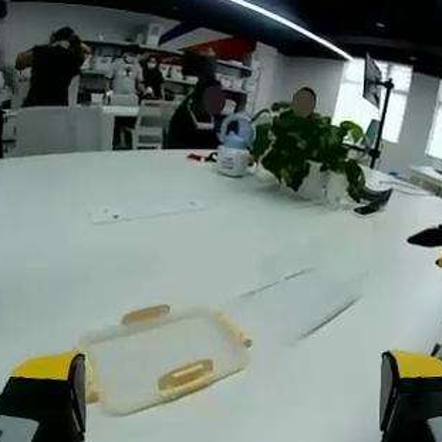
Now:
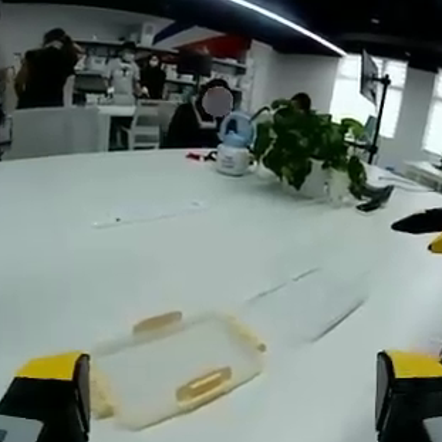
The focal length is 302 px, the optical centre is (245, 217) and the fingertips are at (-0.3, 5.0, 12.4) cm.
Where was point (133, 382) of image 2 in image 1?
[119, 371]
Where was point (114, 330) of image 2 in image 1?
[104, 321]
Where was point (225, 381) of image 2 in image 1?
[207, 373]
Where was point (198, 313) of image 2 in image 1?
[186, 308]
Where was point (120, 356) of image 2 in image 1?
[107, 345]
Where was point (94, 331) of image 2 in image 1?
[86, 322]
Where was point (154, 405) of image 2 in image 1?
[138, 393]
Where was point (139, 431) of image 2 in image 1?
[123, 417]
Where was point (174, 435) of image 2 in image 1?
[159, 422]
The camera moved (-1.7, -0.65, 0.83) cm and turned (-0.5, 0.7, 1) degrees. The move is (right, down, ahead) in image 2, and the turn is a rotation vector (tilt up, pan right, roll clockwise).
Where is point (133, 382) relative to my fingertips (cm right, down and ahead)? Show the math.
In image 1: (119, 371)
Lens distortion: too large to triangulate
Depth by eye ≈ 25.0 cm
Right of the camera ≈ -11.1 cm
Down from the camera ≈ 16.3 cm
From the fingertips = (right, down, depth) - fingertips = (-11.1, 16.3, 25.0) - (-0.3, 5.0, 12.4) = (-10.8, 11.3, 12.6) cm
Between the fingers? no
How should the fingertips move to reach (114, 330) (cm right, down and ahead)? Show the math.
In image 1: (104, 321)
Lens distortion: too large to triangulate
Depth by eye ≈ 30.8 cm
Right of the camera ≈ -15.2 cm
Down from the camera ≈ 13.1 cm
From the fingertips = (right, down, depth) - fingertips = (-15.2, 13.1, 30.8) - (-0.3, 5.0, 12.4) = (-14.9, 8.1, 18.4) cm
Between the fingers? no
